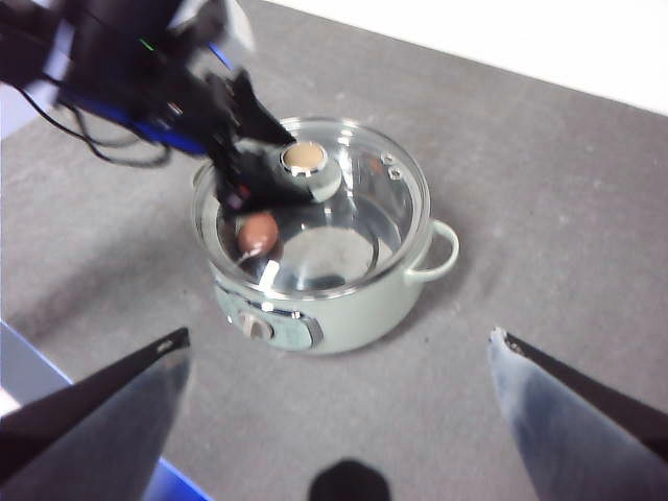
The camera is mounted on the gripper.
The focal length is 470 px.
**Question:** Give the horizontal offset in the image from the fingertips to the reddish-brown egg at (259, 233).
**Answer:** Best guess: 0.094 meters to the left.

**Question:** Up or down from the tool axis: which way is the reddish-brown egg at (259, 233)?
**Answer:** It's down in the gripper's frame.

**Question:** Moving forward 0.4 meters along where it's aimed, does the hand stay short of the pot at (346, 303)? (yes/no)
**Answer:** no

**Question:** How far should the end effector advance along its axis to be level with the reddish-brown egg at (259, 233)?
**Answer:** Looks like 0.391 meters.

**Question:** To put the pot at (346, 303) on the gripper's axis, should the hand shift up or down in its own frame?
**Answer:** You'd move down.

